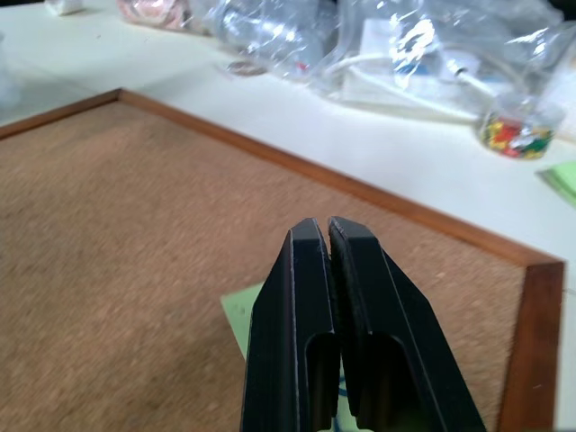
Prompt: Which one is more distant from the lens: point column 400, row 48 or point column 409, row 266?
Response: point column 400, row 48

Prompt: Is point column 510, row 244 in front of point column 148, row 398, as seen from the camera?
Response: No.

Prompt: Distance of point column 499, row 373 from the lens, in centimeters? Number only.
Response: 15.3

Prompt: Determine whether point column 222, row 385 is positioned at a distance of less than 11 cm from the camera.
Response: No.

